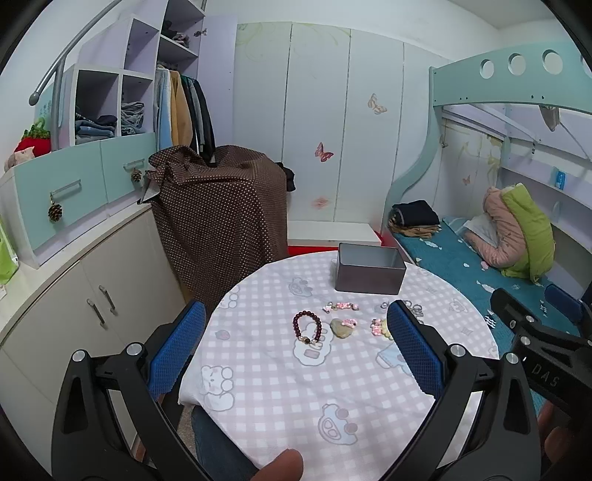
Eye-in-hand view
**Give an estimate of the distance between the surface at (276,244) and the surface at (152,89). In mm, please. Roughly is fine. Leave out the unit.**
998

**Give an estimate of the distance between the surface at (189,181) and the surface at (177,76). In mm, please. Roughly is fine. Leave out the unit.**
636

**Give an estimate of the distance between the surface at (395,420) and the surface at (293,328). In mm, please. Roughly is fine. Leave out the unit.**
230

**distance from camera to the surface at (189,181), in mm? Roughly is fine. Leave out the unit.**
786

**I want to know how far the surface at (152,89) is from the camera. In mm, please. Roughly is fine. Leave out the unit.**
734

**For my depth test, please say which of the surface at (177,76) and the surface at (395,420) is the farther object.**
surface at (177,76)

**Give the depth of the surface at (276,244) relative to the camera. In mm, please. Roughly is fine. Leave out the unit.**
1091

